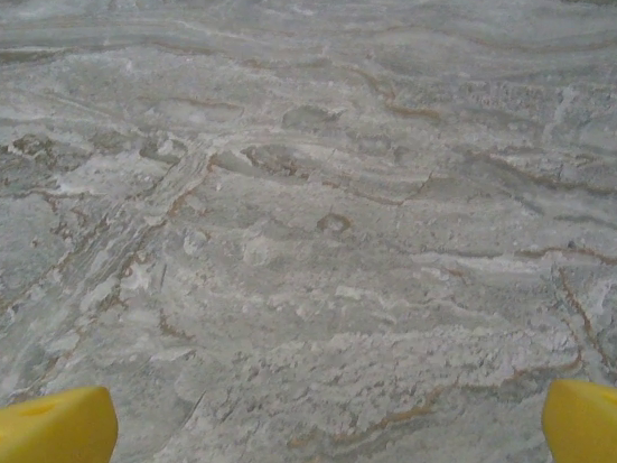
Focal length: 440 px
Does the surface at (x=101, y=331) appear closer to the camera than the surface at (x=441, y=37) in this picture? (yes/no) Yes.
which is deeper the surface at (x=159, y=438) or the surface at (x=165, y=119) The surface at (x=165, y=119).
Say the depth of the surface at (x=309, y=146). Roughly 9.1 inches.
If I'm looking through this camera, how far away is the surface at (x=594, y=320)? Roughly 6.3 inches.
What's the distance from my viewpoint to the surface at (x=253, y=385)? Roughly 6.1 inches.
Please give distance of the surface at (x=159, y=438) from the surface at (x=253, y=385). Roughly 1.4 inches.
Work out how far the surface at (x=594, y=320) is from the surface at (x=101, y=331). Roughly 7.5 inches.
